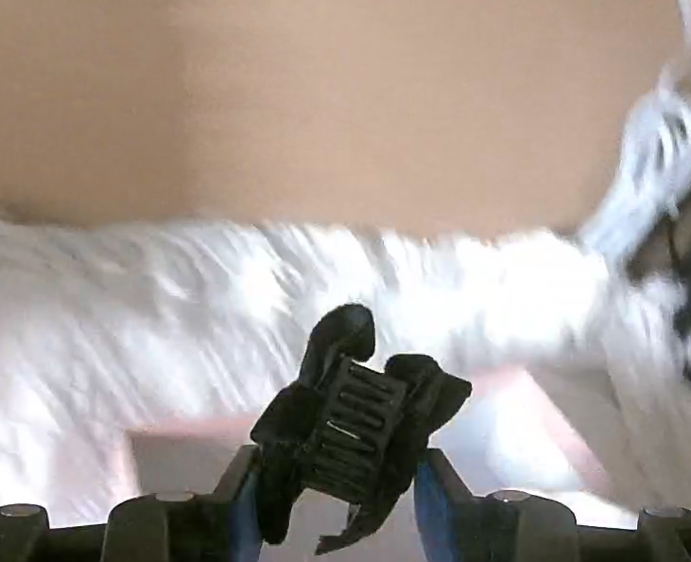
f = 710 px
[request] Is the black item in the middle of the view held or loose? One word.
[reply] Held
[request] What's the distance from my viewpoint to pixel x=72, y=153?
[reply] Around 30.6 centimetres.
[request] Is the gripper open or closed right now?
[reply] It's partly open, with its fingers closed around an object.
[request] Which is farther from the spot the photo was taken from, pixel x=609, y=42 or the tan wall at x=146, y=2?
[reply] Pixel x=609, y=42, it's more distant.
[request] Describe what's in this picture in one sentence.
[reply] A gripper holds a black fabric bow with a ribbed plastic clip on it, above a pink-edged surface with white shaggy fur and a plain tan surface behind.
